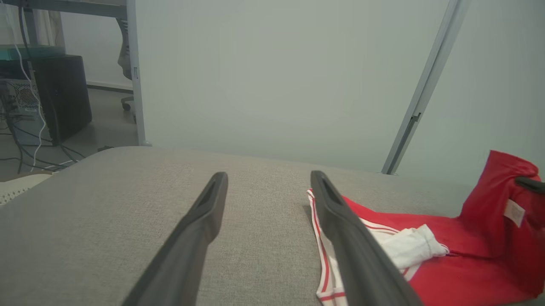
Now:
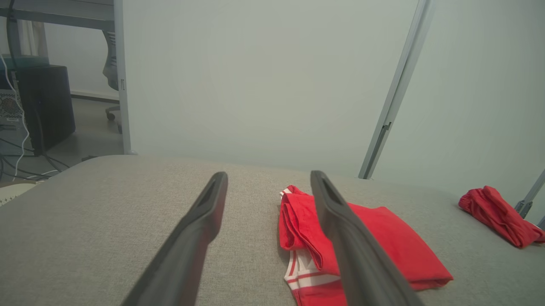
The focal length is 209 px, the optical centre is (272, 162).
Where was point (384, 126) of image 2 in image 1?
[412, 116]
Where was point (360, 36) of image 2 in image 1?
[390, 17]
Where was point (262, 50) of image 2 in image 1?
[282, 34]
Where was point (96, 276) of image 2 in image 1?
[104, 287]
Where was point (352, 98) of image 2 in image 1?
[379, 87]
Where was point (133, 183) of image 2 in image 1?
[146, 177]
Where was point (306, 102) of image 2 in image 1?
[328, 91]
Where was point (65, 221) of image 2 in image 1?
[73, 220]
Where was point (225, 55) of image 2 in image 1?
[242, 40]
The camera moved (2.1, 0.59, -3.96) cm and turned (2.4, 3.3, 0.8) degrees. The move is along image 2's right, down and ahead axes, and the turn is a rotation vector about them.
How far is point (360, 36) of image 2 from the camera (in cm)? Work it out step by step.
Same point in image 1: (390, 17)
Lens distortion: too large to triangulate
Estimated depth ≈ 70.7 cm
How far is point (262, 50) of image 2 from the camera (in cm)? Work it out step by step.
Same point in image 1: (282, 34)
Lens distortion: small
With the camera's turn undone = (282, 34) rotated by (-2.4, -3.3, -0.8) degrees = (268, 46)
Parallax in x = 268 - 262 = 6 px, too small to triangulate
Estimated depth ≈ 70.2 cm
